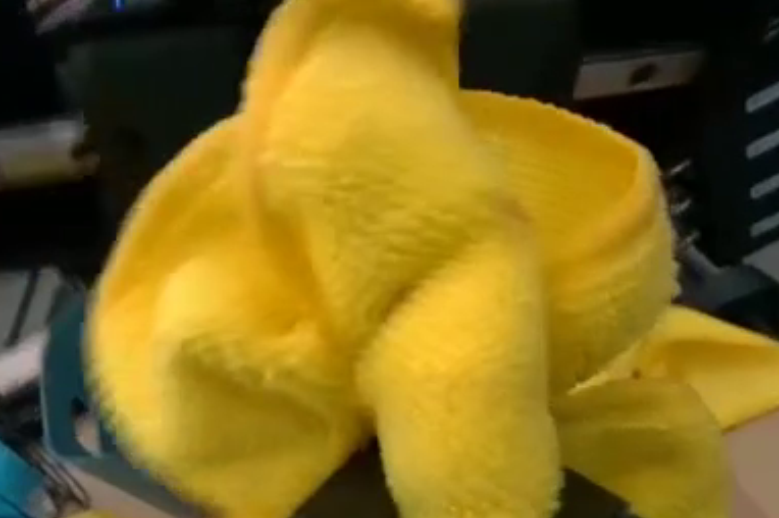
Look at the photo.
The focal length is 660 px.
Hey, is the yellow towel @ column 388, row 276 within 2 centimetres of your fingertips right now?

No

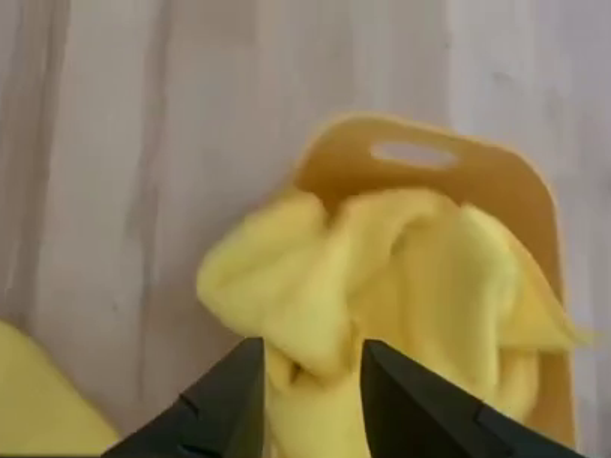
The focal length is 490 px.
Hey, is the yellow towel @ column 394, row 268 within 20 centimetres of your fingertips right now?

Yes

